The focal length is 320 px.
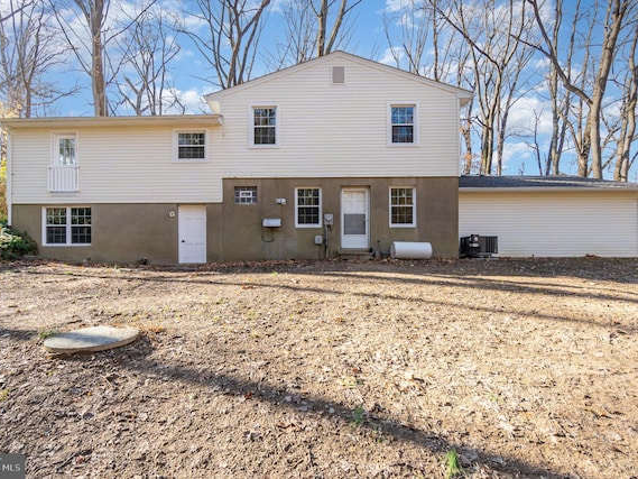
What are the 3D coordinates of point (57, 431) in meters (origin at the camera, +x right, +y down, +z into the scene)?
(-1.88, 1.38, 2.23)

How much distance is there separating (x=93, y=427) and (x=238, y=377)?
3.66 ft

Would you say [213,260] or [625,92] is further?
[625,92]

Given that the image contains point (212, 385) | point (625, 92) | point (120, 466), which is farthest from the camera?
point (625, 92)

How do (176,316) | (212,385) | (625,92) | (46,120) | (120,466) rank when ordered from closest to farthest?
(120,466)
(212,385)
(176,316)
(46,120)
(625,92)

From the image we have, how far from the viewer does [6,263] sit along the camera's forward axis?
8543mm

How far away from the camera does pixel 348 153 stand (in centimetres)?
1072

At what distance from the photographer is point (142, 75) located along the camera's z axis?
20.0m

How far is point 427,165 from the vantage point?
1074 cm

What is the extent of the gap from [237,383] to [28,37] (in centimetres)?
2425

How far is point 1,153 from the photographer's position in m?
17.2

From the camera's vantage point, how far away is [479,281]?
23.8 feet

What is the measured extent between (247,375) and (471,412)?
1.90 metres

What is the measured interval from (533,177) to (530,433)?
577 inches

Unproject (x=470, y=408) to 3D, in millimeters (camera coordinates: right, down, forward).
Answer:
(1182, 1329, 2577)

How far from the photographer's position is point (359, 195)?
1094cm

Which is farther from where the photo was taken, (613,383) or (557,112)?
(557,112)

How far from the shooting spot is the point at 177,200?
10.6 meters

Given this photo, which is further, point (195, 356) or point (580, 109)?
point (580, 109)

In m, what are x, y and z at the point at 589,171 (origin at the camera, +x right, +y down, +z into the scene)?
(16.29, -4.14, 20.15)

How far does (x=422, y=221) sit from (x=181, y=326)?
8657 mm

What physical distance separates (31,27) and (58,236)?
14410mm

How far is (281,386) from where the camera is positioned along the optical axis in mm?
2815
